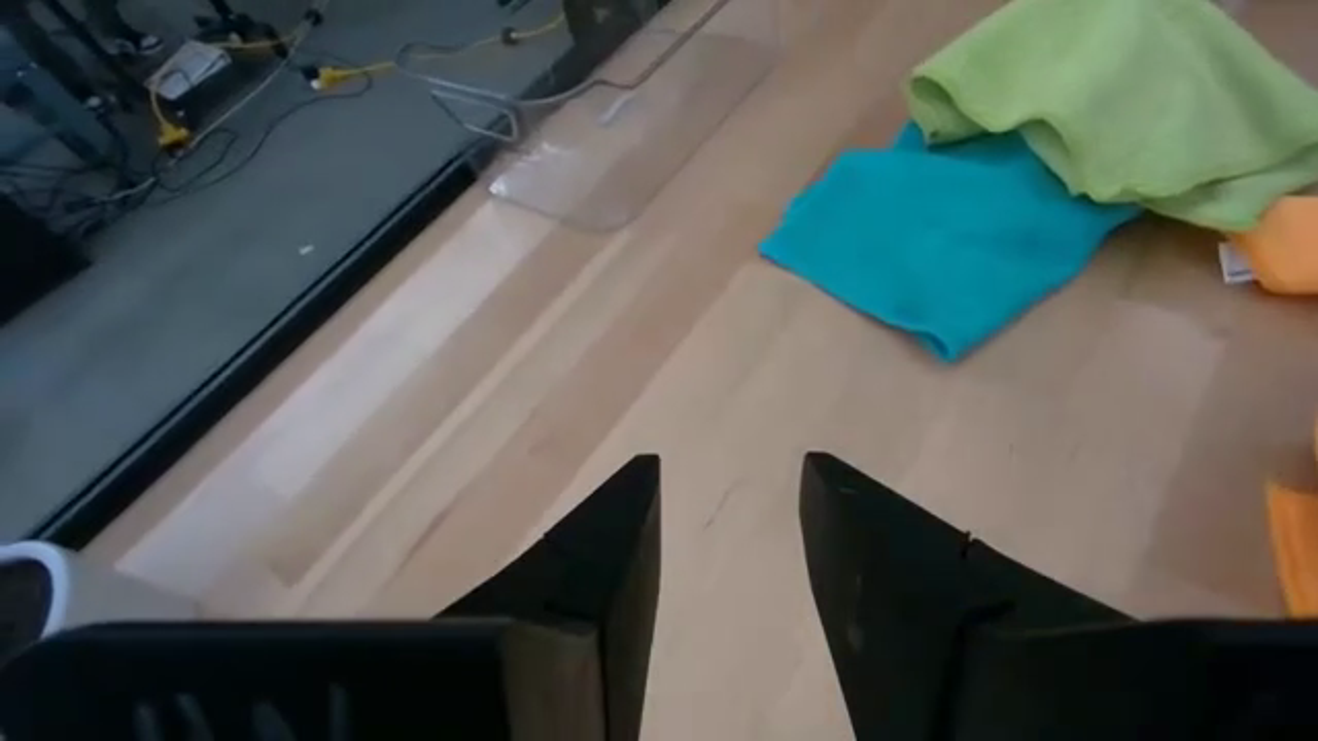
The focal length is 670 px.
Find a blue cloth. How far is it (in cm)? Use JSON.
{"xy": [935, 235], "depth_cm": 36.4}
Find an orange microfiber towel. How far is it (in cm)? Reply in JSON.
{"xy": [1279, 245], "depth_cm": 30.7}
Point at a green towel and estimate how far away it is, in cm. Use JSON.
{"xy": [1160, 112], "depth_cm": 33.1}
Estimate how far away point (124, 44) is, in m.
2.592
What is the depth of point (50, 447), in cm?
165.8
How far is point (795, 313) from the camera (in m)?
0.375
